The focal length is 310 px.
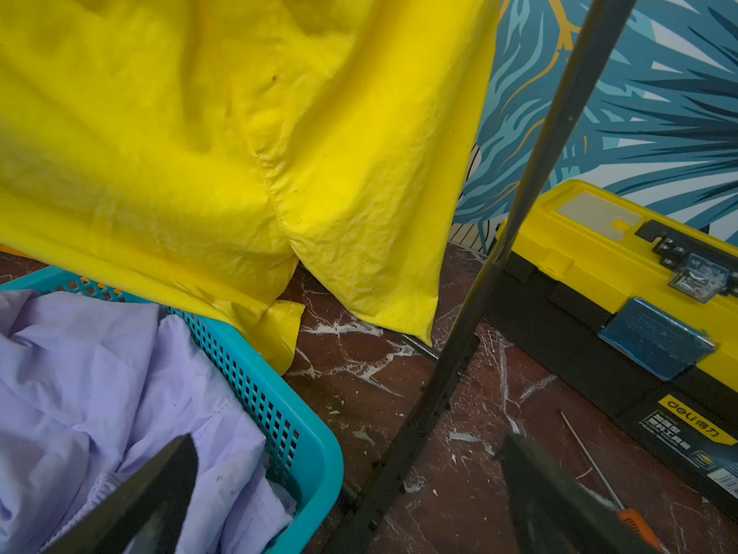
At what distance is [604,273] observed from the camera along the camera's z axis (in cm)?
34.3

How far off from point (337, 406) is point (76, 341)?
0.852ft

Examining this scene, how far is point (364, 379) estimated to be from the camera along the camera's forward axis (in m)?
0.39

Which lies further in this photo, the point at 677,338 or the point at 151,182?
the point at 677,338

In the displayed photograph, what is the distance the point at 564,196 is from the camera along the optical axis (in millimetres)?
417

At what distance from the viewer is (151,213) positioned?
0.695ft

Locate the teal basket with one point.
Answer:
(318, 456)

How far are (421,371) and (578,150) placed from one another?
40.2 centimetres

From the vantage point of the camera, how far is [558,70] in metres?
0.47

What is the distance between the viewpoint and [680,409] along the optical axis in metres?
0.34

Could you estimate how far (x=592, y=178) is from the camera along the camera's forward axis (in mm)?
516

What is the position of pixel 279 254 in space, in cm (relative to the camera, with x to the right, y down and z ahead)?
(-8.5, -2.0, 28.4)

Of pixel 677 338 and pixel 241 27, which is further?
pixel 677 338

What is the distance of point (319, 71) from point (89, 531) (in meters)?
0.21

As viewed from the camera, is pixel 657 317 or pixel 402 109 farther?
pixel 657 317

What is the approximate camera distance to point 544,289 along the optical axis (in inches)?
15.34

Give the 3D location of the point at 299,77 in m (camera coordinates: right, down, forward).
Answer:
(-0.044, -0.116, 0.190)

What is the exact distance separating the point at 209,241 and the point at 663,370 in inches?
17.32
